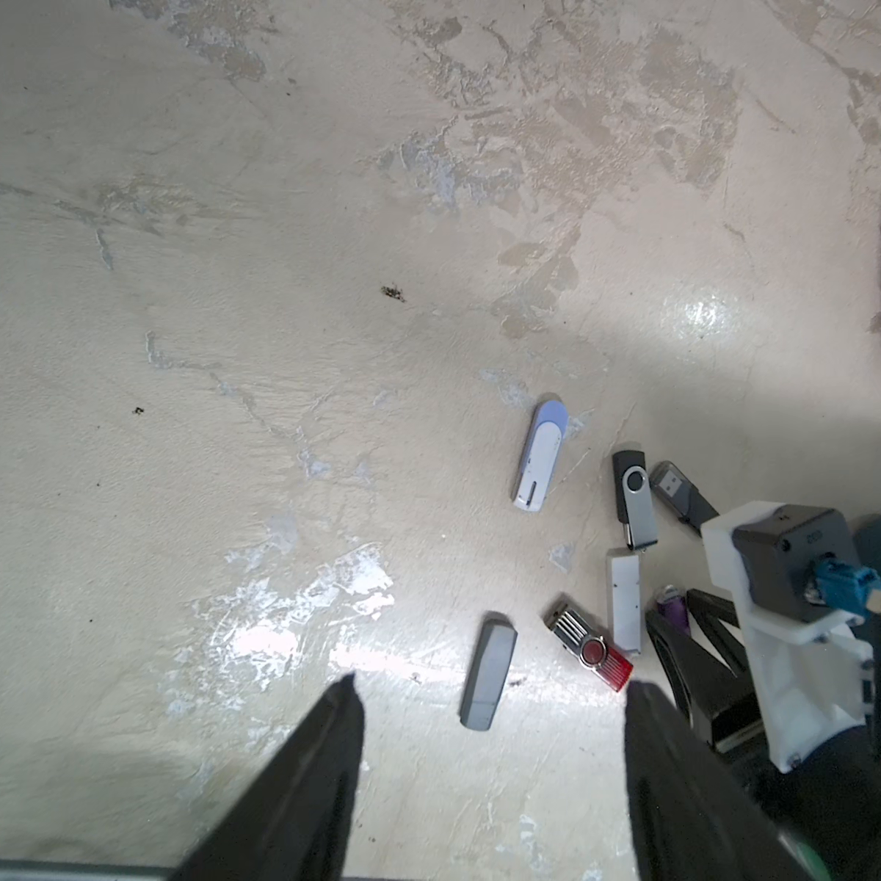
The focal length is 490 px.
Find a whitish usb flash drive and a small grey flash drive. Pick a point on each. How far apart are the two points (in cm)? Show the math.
Whitish usb flash drive: at (552, 420), depth: about 27.8 cm
Small grey flash drive: at (498, 634), depth: about 27.0 cm
Offset across the image: about 11.4 cm
Depth offset = 27.8 - 27.0 = 0.8 cm
Total distance = sqrt(offset across the image^2 + depth offset^2) = sqrt(11.4^2 + 0.8^2) = 11.4 cm
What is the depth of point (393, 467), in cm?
26.3
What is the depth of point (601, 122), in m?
0.295
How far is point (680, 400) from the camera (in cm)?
30.7
